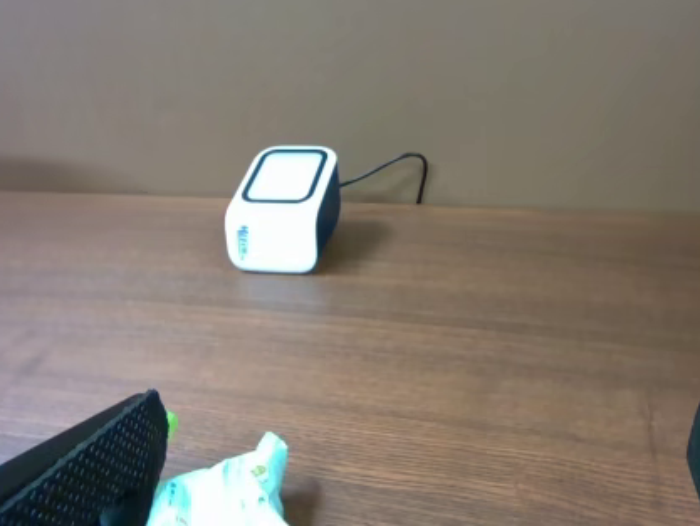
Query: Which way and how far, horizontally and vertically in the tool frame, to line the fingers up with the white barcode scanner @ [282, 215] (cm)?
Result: left 13.4 centimeters / down 12.8 centimeters
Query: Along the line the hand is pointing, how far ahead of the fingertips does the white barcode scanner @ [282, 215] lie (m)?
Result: about 0.377 meters
